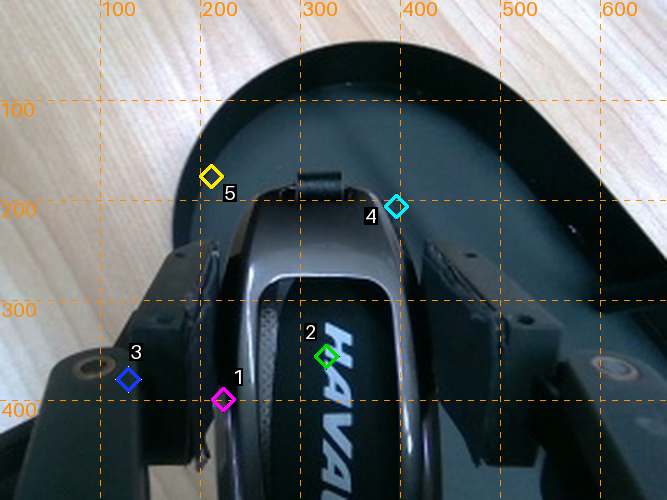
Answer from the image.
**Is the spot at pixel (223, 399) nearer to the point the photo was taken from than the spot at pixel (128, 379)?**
no

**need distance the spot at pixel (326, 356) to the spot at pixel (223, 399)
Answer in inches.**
0.8 inches or so.

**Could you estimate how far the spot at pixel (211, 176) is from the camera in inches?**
Around 8.4 inches.

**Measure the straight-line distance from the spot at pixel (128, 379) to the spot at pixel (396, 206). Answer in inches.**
6.7 inches or so.

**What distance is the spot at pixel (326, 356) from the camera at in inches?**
Close to 3.4 inches.

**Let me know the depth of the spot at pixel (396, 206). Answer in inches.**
The camera is 8.6 inches from the spot at pixel (396, 206).

